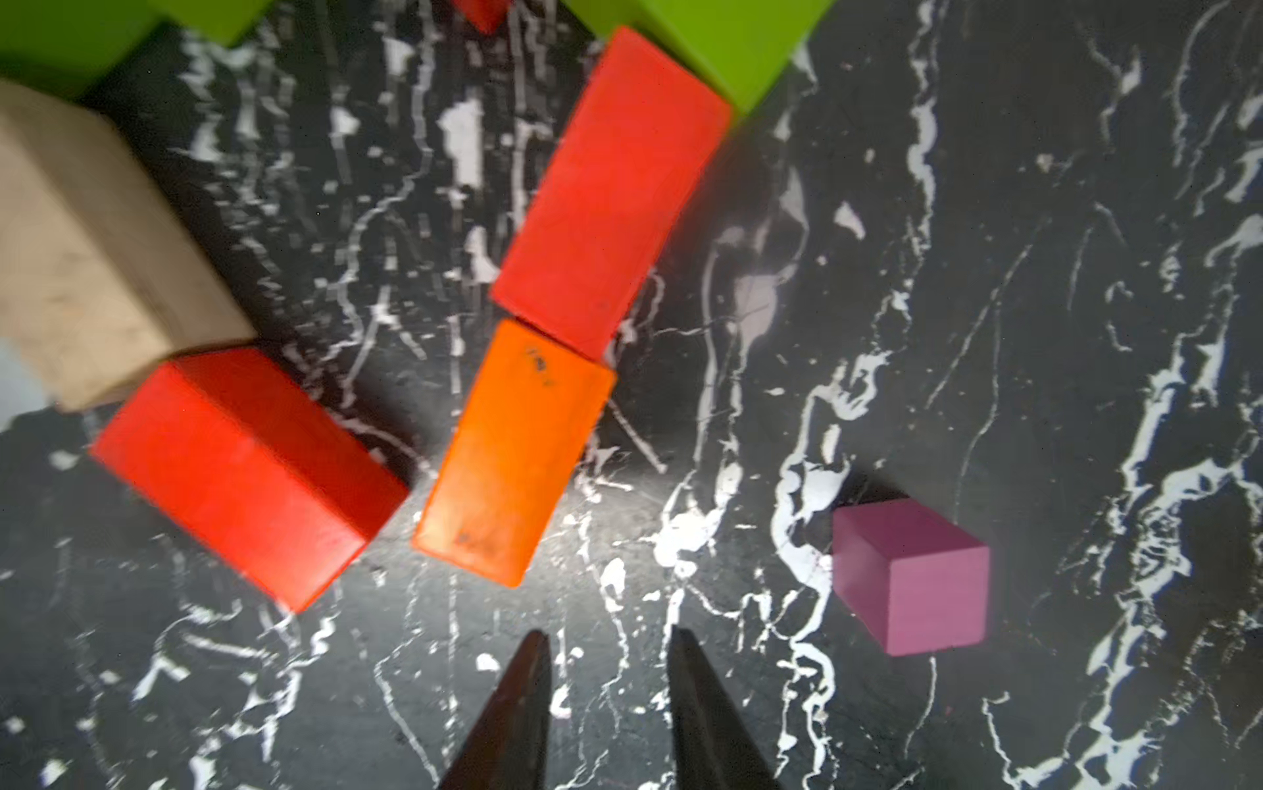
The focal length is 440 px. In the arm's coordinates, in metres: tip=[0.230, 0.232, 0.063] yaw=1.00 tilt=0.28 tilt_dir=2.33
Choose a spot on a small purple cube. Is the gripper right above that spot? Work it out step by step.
Small purple cube: pixel (912, 573)
Going straight down, the gripper lands at: (621, 531)
Error right in the picture ≈ 0.080 m
Error up in the picture ≈ 0.000 m
Picture right, in the arm's axes = (cos(yaw), sin(yaw)) = (cos(1.00), sin(1.00)) = (0.540, 0.841)
Picture up, in the arm's axes = (-sin(yaw), cos(yaw)) = (-0.841, 0.540)
Move = error right × picture right + error up × picture up = 0.080 × (0.540, 0.841) + 0.000 × (-0.841, 0.540) = (0.043, 0.067) m
New position = tip + move = (0.230, 0.232) + (0.043, 0.067) = (0.273, 0.299) m
Length of the move = √(0.043² + 0.067²) = 0.080 m
Lined up (within 0.02 m)? 0.080 ≥ 0.02, so no
